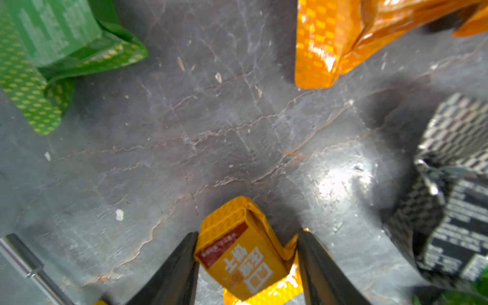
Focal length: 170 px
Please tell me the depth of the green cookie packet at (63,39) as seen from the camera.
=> approximately 7.8 centimetres
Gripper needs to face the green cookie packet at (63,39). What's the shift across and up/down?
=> 8.4 centimetres to the left, 9.4 centimetres up
